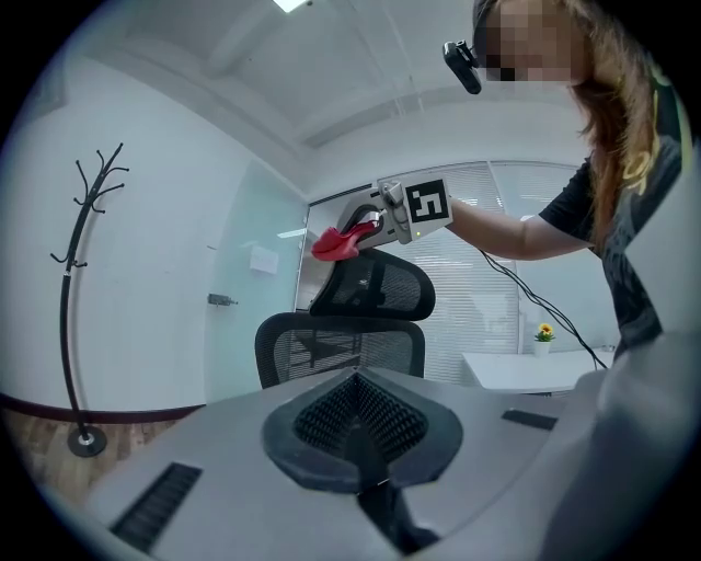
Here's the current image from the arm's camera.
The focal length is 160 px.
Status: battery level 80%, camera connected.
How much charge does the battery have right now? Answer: It's at 80%.
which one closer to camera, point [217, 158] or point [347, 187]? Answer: point [217, 158]
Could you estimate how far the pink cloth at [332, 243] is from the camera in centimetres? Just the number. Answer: 25.9
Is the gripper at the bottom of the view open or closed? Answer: The gripper looks closed, with its jaws together.
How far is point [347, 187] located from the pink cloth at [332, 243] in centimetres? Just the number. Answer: 174.7
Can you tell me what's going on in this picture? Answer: In a white-walled office room, a person with long hair is using a hand-held device to hold a red cloth over the back of a black mesh office chair, with a black coat stand to the left.
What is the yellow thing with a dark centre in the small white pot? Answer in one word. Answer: Sunflower
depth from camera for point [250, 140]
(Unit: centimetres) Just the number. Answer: 134.5
